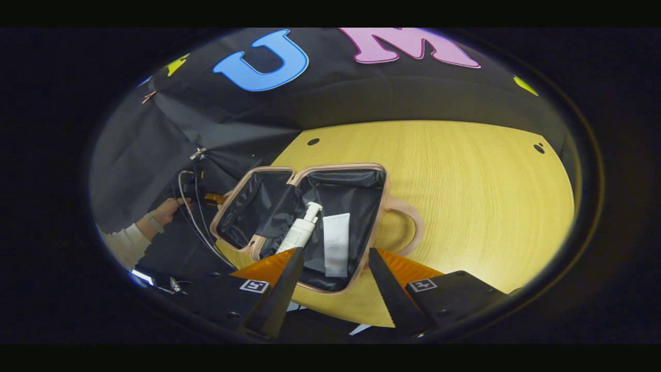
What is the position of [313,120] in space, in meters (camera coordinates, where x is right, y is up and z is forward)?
(-0.075, 0.387, 0.602)

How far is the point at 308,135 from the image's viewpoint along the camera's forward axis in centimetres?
65.2

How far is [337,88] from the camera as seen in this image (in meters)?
0.393

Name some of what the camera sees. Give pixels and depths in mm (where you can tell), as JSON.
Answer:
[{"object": "white tube", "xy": [336, 243], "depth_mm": 302}, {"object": "lid", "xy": [248, 206]}, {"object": "pink suitcase", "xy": [383, 206], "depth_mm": 256}, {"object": "yellow table", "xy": [465, 196]}, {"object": "white pump bottle", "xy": [301, 232], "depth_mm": 318}]

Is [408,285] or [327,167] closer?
[408,285]

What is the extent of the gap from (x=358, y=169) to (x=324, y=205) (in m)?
0.121

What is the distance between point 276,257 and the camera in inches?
4.84

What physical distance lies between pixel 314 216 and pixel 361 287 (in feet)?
0.655

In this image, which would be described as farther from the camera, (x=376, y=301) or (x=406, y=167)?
(x=406, y=167)

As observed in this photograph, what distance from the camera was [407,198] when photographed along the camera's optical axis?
12.13 inches

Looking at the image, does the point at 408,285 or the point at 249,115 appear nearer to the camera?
the point at 408,285

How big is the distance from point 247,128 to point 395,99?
0.597 metres

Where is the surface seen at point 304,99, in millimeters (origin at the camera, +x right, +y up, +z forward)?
(-100, 433, 474)

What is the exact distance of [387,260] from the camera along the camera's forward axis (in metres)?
0.117

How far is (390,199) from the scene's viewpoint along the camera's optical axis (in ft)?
0.887

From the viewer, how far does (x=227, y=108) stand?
39.0 centimetres

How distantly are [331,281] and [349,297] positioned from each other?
5.5cm

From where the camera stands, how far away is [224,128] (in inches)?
18.21
